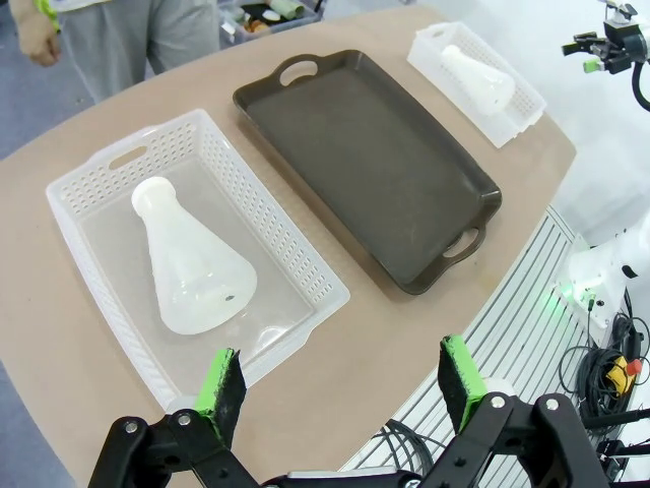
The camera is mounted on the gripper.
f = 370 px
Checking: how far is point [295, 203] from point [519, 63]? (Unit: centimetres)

135 cm

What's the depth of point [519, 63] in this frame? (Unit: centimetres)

125 cm

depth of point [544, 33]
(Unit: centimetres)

108 cm

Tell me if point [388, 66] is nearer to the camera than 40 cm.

no

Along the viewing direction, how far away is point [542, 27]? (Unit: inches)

42 in

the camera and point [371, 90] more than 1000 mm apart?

no

